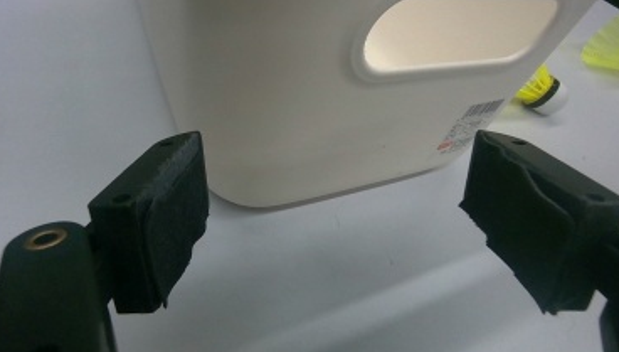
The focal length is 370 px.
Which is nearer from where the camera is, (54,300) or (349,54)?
(54,300)

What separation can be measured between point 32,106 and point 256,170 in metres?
0.132

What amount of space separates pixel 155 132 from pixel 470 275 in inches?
6.96

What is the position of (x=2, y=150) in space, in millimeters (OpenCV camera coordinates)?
(-140, -12, 166)

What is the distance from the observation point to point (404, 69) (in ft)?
0.393

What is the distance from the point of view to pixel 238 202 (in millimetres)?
165

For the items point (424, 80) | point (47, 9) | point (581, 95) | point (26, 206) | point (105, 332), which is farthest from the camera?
point (581, 95)

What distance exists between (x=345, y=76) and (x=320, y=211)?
0.286ft

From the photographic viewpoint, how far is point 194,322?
139 millimetres

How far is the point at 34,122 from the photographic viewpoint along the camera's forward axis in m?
0.180

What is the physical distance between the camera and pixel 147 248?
0.233ft

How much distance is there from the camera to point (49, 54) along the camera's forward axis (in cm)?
21.2

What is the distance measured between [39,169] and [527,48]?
0.214 metres

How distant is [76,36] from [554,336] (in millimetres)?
314

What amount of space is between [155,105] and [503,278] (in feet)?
0.681

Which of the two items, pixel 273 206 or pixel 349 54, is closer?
pixel 349 54

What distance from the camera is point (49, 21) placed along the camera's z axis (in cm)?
23.2

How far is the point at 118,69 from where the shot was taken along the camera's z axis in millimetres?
217

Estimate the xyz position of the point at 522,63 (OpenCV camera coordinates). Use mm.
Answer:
(87, -46, 147)

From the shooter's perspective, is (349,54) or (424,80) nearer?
(349,54)

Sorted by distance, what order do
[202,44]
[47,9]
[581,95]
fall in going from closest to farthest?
[202,44], [47,9], [581,95]

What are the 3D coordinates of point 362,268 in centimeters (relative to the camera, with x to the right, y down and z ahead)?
(2.4, 4.3, 16.9)

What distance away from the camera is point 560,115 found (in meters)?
0.303
